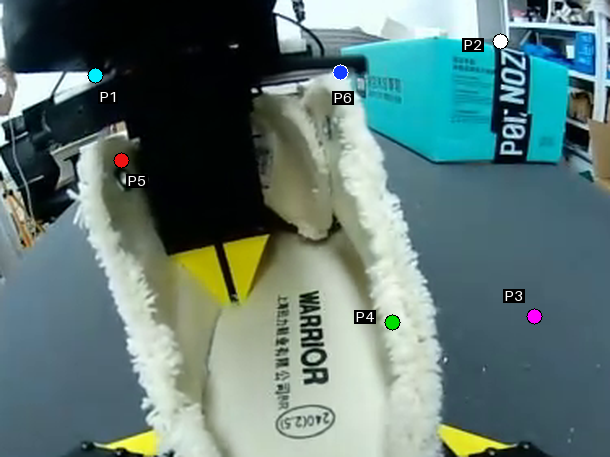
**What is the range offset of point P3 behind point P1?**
I'd say 50 millimetres.

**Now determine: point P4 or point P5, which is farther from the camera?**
Farther: point P5

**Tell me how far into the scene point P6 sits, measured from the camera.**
About 118 millimetres.

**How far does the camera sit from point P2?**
The depth is 1921 millimetres.

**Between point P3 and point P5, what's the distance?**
Around 199 millimetres.

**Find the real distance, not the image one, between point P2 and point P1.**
That's roughly 2711 millimetres.

